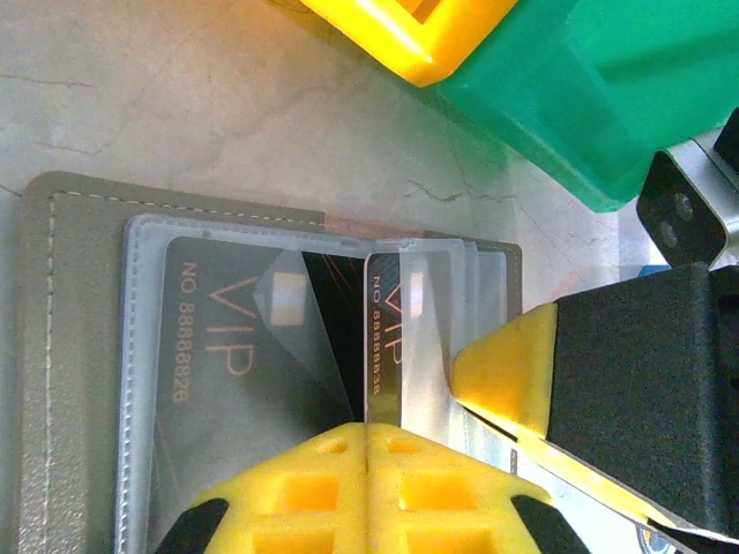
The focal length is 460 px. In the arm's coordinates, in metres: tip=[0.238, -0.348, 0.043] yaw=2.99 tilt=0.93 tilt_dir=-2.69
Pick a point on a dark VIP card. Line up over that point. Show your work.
Dark VIP card: pixel (383, 312)
Where the gripper would land: (323, 436)
Error right in the image: about 0.014 m
Error up in the image: about 0.027 m
Image right, in the arm's axes = (cos(yaw), sin(yaw)) = (cos(2.99), sin(2.99)) = (-0.989, 0.151)
Image up, in the arm's axes = (-sin(yaw), cos(yaw)) = (-0.151, -0.989)
Move = error right * image right + error up * image up = 0.014 * (-0.989, 0.151) + 0.027 * (-0.151, -0.989) = (-0.018, -0.025) m
Goal = tip + move = (0.238, -0.348) + (-0.018, -0.025) = (0.220, -0.373) m
Distance to move = sqrt((-0.018)^2 + (-0.025)^2) = 0.031 m
Lined up already (within 0.02 m)? 0.031 >= 0.02, so no
